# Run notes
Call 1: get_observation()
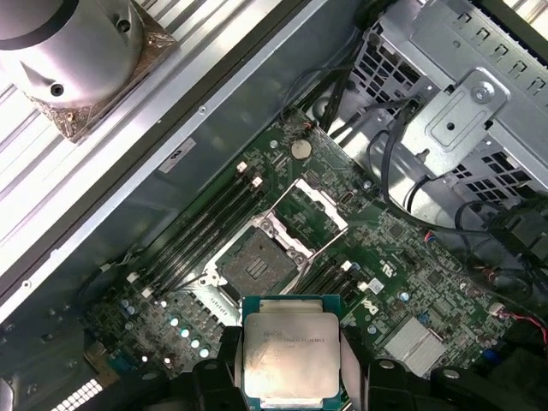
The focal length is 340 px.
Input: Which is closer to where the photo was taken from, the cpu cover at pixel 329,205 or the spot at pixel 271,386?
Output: spot at pixel 271,386
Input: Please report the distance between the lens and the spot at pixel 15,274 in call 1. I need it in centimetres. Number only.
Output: 18.6
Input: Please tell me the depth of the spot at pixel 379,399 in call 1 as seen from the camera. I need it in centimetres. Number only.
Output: 9.4
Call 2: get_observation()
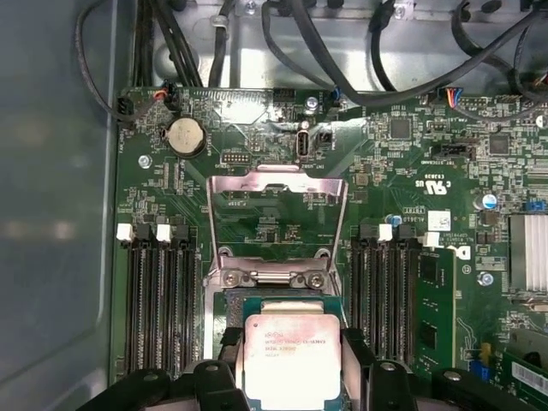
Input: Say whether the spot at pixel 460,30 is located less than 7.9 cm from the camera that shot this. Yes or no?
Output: no
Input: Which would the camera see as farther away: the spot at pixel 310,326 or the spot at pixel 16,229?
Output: spot at pixel 310,326
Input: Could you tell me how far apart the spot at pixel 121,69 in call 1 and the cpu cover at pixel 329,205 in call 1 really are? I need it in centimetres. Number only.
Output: 25.3
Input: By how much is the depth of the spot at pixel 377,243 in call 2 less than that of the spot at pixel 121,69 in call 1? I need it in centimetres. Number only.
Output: 16.3
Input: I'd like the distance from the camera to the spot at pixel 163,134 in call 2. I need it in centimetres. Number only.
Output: 18.8
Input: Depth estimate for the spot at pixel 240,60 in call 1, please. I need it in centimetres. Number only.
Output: 19.3
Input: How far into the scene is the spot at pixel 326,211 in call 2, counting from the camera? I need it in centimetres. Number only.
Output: 19.3
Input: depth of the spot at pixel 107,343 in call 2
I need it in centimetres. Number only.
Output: 18.7
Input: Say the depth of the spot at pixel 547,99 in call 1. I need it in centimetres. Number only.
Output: 25.6
